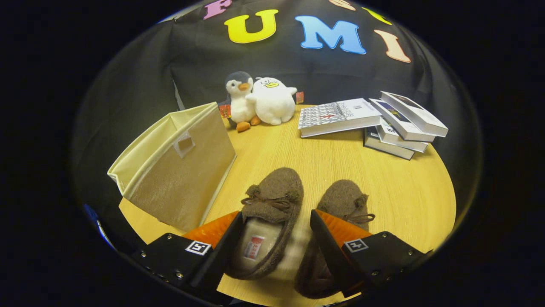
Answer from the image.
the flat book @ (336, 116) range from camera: 35.6 cm
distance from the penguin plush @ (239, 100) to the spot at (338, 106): 32.7 cm
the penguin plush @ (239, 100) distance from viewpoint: 40.6 cm
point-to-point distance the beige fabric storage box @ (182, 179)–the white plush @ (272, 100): 35.6 cm
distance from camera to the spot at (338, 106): 39.9 cm
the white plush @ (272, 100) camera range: 40.1 cm
